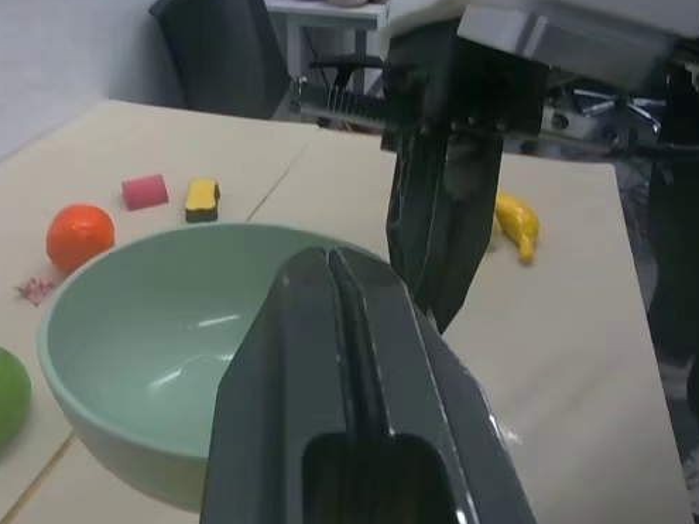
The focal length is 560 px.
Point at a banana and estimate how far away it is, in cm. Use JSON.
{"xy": [517, 216], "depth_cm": 56.6}
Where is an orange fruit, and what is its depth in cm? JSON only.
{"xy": [81, 230], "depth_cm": 50.4}
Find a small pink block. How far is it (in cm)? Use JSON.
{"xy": [146, 191], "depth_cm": 64.5}
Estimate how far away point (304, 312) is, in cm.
7.0
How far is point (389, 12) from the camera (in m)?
0.198
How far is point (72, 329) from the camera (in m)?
0.181
